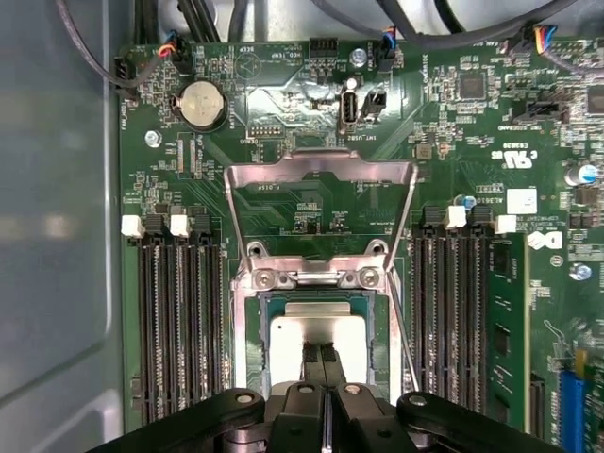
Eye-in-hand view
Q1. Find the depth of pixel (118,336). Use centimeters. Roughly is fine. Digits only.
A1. 17

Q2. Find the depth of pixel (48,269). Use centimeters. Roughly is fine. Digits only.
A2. 13

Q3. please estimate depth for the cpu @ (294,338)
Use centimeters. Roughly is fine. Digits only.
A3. 17

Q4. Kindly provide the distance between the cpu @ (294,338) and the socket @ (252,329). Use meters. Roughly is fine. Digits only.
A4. 0.02

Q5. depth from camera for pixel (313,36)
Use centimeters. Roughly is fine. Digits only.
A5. 19

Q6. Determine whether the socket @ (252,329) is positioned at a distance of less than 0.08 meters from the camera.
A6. no

